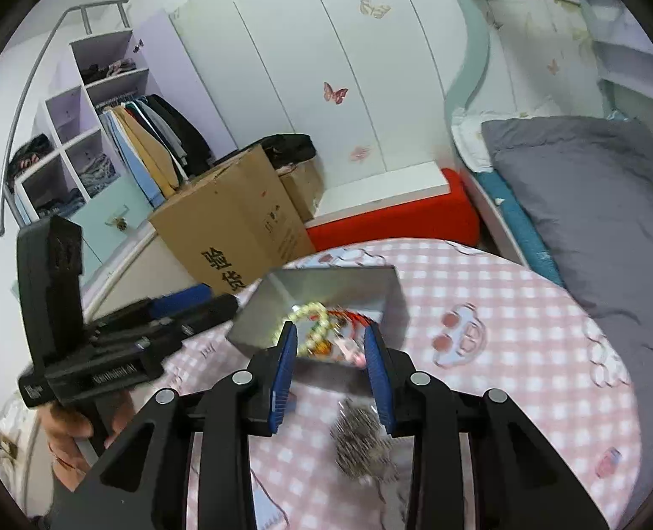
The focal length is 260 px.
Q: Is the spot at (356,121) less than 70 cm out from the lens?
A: no
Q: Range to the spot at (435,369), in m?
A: The depth is 0.193 m.
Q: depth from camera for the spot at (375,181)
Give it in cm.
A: Its depth is about 126.5 cm.
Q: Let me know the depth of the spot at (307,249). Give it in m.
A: Depth: 1.142 m.
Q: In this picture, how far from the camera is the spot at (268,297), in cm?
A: The depth is 27.8 cm.
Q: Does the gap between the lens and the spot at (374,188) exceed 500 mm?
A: yes
